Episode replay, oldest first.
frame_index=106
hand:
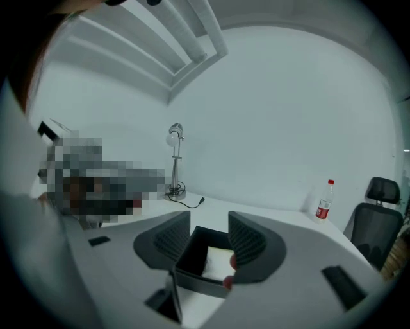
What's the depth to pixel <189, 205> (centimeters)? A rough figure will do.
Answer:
49cm
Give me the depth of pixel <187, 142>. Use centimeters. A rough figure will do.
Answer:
68cm
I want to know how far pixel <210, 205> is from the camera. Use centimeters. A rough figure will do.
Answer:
51cm
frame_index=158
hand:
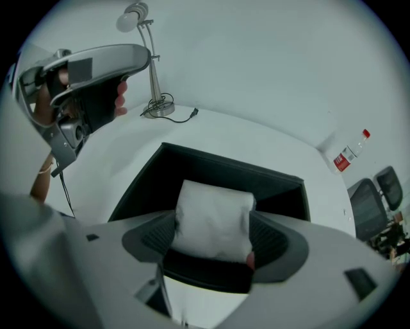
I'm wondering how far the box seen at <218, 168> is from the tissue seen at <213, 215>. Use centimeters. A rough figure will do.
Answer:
6cm
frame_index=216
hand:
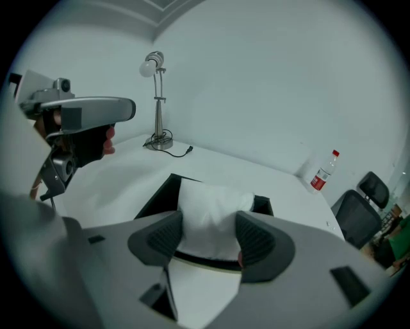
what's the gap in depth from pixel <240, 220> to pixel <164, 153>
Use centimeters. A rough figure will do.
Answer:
36cm
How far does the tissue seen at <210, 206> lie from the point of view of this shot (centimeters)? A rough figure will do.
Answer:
10cm
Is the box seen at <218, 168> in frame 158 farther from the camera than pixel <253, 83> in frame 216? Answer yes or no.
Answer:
no
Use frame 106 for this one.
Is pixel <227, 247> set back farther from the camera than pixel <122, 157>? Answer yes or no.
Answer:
no
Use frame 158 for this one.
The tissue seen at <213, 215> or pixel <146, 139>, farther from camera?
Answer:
pixel <146, 139>
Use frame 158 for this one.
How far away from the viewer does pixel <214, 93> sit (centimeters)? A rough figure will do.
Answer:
38cm
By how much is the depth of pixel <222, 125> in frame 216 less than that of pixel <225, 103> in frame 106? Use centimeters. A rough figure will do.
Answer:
8cm
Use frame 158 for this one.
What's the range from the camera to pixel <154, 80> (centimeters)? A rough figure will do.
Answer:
29cm
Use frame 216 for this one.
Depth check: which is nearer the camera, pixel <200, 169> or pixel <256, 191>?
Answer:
pixel <256, 191>
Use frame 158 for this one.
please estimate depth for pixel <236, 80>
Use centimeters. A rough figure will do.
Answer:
30cm
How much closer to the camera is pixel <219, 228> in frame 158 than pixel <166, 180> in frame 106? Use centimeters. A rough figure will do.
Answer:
72cm
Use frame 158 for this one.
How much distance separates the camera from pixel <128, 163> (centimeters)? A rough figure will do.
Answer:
23cm
